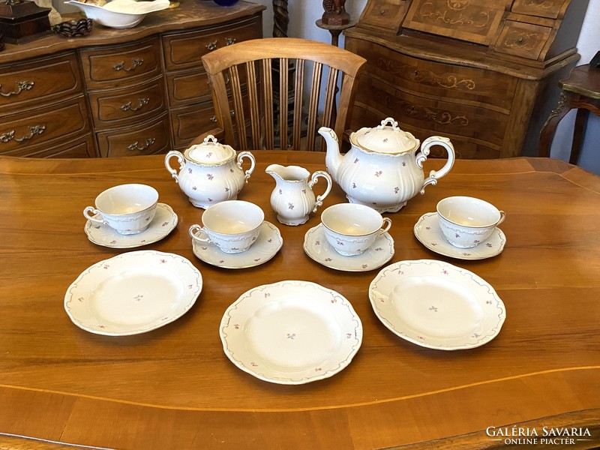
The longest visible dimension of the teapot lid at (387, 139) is 0.1 metres.
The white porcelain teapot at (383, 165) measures 0.2 metres across.
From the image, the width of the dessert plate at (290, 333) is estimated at 0.2 metres.
